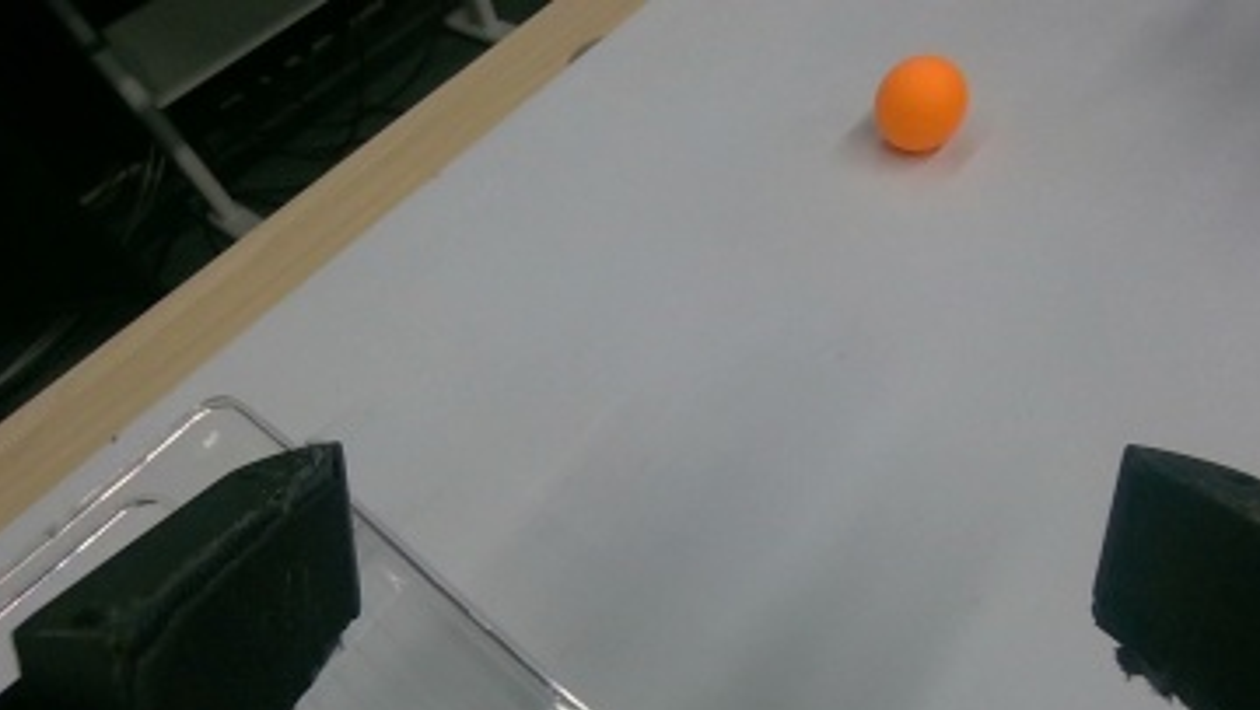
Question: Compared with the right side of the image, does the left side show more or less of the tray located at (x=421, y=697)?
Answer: more

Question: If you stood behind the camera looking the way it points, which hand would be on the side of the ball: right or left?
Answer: right

